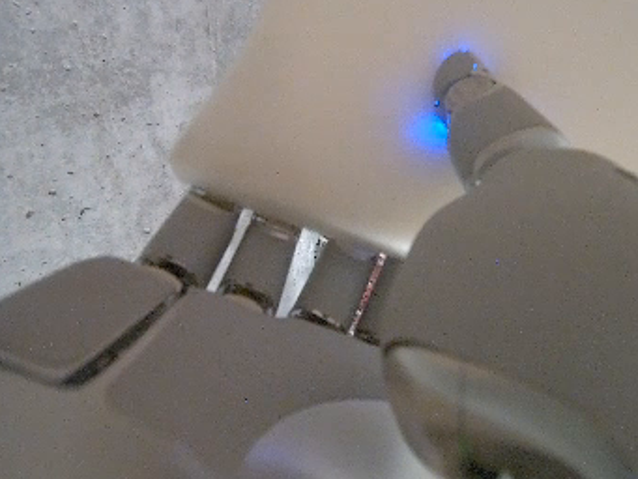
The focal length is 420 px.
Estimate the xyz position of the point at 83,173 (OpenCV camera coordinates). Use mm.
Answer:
(-272, -73, 502)

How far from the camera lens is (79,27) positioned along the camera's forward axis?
45.2 centimetres

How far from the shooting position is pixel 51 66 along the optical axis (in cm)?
44.2

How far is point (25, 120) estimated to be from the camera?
0.438m

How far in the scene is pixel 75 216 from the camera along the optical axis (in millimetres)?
510

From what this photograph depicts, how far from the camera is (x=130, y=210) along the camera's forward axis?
0.564m

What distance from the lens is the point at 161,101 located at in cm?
55.6

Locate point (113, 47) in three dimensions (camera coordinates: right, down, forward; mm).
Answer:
(-234, -204, 486)

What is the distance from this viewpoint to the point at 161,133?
569 mm

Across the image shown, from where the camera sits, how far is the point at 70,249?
515 millimetres

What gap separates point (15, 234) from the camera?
18.27 inches
